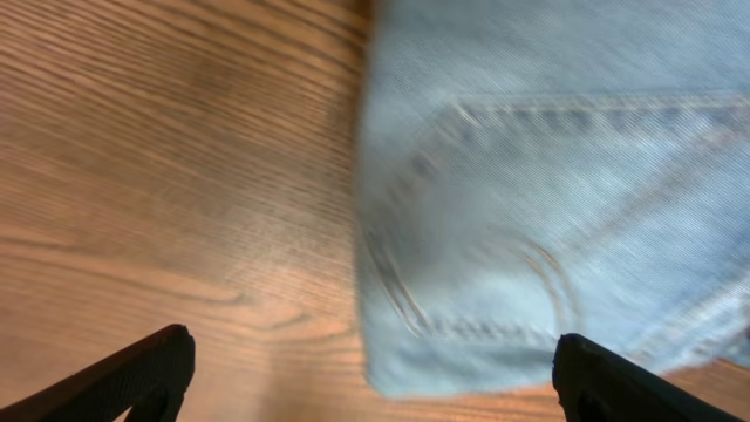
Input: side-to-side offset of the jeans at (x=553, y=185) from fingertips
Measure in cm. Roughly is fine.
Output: Right: 9 cm.
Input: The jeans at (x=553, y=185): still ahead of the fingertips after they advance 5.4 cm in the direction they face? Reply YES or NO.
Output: YES.
